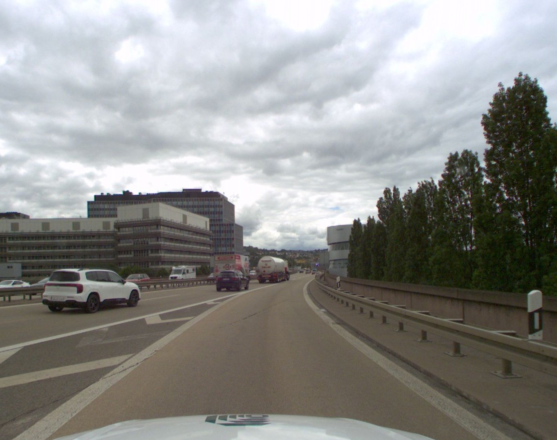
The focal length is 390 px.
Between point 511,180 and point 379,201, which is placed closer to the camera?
point 511,180

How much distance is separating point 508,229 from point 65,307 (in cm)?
2737

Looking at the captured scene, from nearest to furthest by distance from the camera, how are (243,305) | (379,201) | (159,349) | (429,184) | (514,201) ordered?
(159,349) → (243,305) → (514,201) → (429,184) → (379,201)

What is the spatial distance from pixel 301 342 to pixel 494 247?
2406 centimetres

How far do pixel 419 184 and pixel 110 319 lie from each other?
44.0 metres

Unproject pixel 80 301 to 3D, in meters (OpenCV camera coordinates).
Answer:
(-7.06, 2.86, 12.80)

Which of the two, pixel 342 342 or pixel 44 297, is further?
pixel 44 297

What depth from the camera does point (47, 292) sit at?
11865 millimetres

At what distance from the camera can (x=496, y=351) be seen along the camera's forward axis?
5.16 m

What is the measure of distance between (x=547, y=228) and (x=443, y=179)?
14.7m

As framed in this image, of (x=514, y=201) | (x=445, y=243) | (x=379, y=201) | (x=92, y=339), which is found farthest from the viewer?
(x=379, y=201)

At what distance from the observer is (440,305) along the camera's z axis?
9.74 m

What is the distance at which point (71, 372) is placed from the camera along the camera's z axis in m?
5.37

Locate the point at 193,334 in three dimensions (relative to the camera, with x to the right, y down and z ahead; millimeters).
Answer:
(-2111, 2797, 9107)

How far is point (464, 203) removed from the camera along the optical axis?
37.4 m

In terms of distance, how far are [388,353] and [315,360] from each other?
5.25 ft

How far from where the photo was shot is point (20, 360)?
6.02m

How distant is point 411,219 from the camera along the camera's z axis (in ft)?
157

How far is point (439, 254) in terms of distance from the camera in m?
37.7

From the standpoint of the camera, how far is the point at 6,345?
724 centimetres

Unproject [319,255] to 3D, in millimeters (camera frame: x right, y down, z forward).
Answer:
(4963, 4792, 51270)

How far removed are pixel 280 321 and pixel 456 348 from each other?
5.55m

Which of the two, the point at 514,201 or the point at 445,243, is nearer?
the point at 514,201
